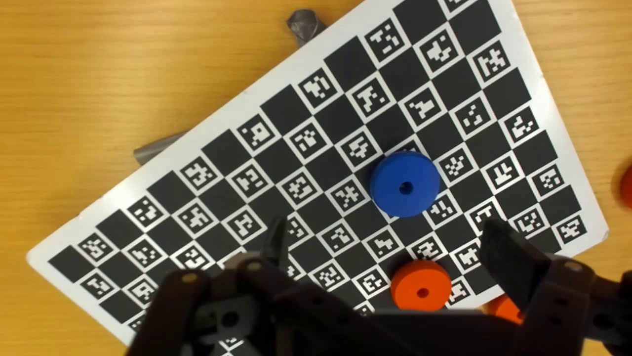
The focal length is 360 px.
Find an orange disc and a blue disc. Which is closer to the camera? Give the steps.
Orange disc: at (420, 285), depth ≈ 22.3 cm
Blue disc: at (405, 178), depth ≈ 19.6 cm
Comparison: 19.6 < 22.3
Answer: blue disc
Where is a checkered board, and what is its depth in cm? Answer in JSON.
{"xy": [415, 79], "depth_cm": 18.7}
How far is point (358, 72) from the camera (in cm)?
18.5
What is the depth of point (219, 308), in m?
0.110
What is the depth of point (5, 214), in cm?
22.9
